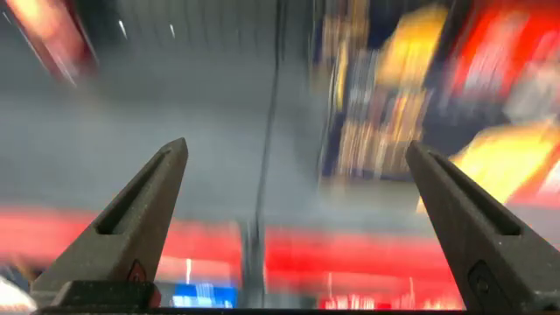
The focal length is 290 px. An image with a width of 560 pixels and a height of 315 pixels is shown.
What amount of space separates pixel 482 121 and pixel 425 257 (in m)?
0.115

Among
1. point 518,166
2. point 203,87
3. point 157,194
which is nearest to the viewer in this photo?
point 157,194

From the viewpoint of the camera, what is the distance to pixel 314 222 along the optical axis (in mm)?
239

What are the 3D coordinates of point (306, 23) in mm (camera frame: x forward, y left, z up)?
(407, -39, 191)

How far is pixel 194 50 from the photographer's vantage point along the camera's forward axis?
41.0 cm

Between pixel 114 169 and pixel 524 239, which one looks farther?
pixel 114 169

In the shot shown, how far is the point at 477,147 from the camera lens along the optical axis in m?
0.216

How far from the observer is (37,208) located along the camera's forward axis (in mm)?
240

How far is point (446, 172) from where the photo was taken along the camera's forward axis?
3.95 inches

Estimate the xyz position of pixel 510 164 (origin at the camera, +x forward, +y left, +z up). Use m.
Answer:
(0.225, -0.184, -0.007)

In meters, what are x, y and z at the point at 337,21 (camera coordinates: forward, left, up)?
(0.373, -0.076, 0.177)

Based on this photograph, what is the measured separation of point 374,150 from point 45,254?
0.300 metres

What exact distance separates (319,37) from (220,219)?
0.289 metres

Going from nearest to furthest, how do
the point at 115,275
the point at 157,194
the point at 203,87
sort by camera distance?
the point at 115,275
the point at 157,194
the point at 203,87

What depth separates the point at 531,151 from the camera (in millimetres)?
214

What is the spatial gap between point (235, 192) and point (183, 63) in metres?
0.225

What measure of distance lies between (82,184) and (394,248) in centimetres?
27.7

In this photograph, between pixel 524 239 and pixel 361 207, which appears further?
pixel 361 207

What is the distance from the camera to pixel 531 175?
0.766 feet

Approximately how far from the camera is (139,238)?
0.257 ft

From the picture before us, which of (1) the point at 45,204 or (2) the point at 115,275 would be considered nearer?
(2) the point at 115,275

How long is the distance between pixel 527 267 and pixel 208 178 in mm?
236

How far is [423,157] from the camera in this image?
109 mm
